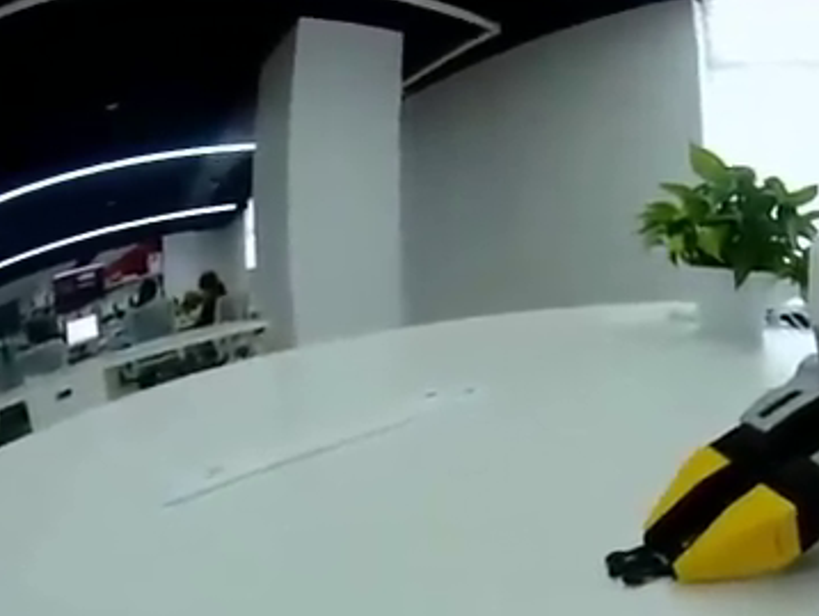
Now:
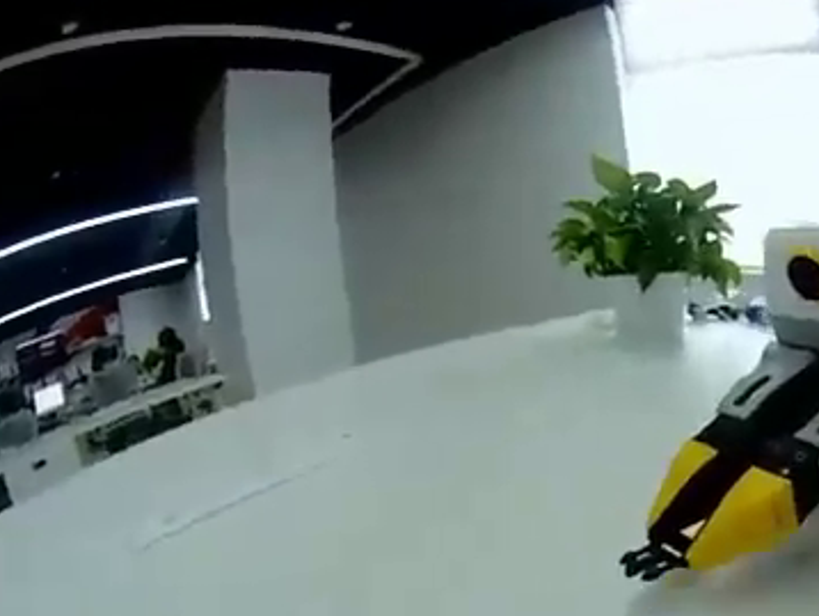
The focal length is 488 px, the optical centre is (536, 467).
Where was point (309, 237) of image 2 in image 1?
[370, 193]
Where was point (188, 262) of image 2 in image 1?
[238, 208]
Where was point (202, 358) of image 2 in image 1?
[243, 304]
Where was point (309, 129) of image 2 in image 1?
[379, 86]
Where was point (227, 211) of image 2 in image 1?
[287, 160]
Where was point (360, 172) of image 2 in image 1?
[428, 135]
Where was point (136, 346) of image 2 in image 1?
[175, 287]
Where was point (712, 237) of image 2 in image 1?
[803, 242]
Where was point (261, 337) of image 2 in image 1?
[310, 289]
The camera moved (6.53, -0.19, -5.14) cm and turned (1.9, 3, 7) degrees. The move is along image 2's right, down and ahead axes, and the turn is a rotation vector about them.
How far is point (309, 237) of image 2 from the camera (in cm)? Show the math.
Same point in image 1: (370, 193)
Lens distortion: too large to triangulate
Estimated depth ~ 193.6 cm
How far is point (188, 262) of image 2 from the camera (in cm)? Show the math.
Same point in image 1: (238, 208)
Lens distortion: too large to triangulate
Estimated depth ~ 386.8 cm
